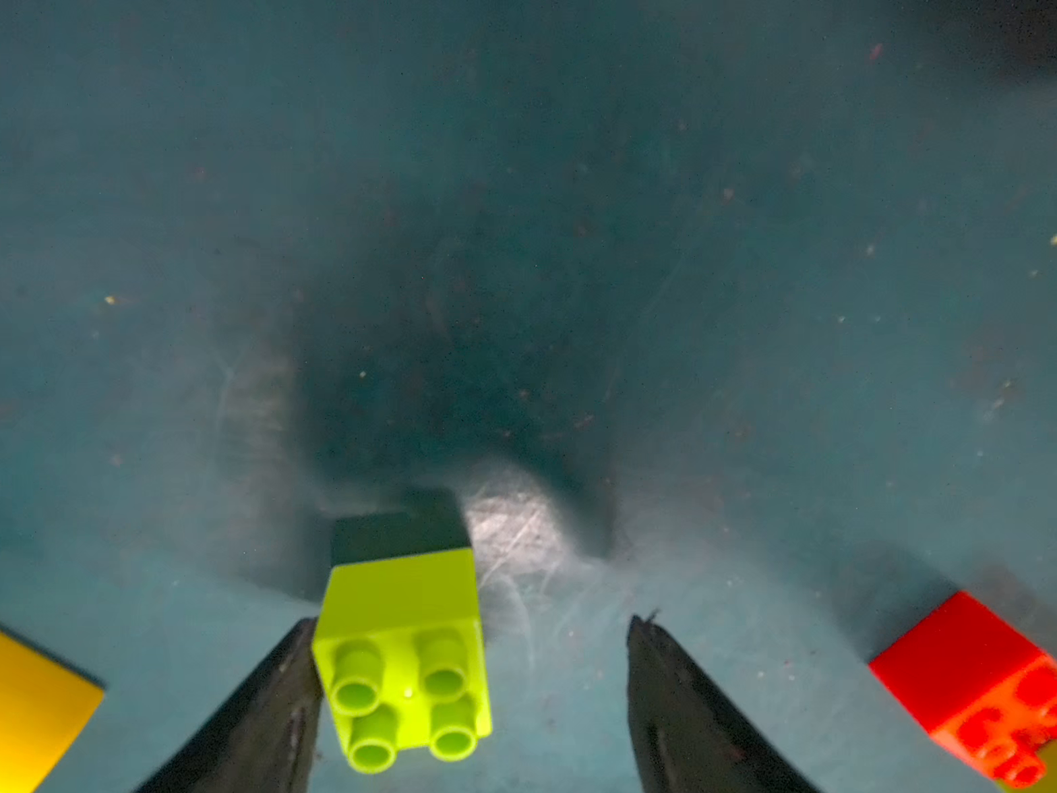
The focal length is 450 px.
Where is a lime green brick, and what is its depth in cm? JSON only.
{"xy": [399, 628], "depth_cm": 8.3}
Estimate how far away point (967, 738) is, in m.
0.11
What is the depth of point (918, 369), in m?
0.10
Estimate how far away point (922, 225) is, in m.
0.08
